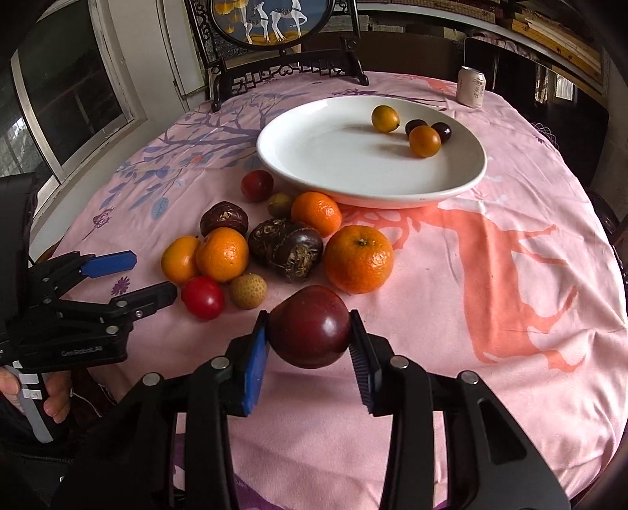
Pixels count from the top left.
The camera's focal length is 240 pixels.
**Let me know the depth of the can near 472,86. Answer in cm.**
32.2 cm

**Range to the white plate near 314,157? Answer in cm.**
25.3 cm

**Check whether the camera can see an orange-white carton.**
no

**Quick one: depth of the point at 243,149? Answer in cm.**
30.5 cm

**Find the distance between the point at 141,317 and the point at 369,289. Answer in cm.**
14.7 cm

